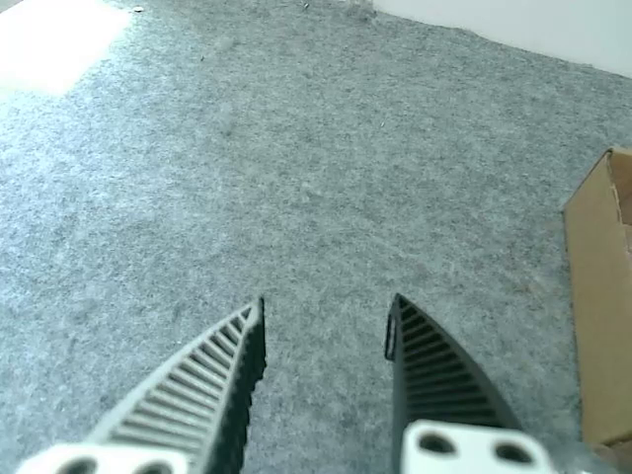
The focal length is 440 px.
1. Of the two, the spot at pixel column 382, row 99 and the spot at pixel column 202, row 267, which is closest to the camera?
The spot at pixel column 202, row 267.
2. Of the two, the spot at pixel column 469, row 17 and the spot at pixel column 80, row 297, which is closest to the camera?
The spot at pixel column 80, row 297.
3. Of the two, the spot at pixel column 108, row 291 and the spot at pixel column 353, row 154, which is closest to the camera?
The spot at pixel column 108, row 291.
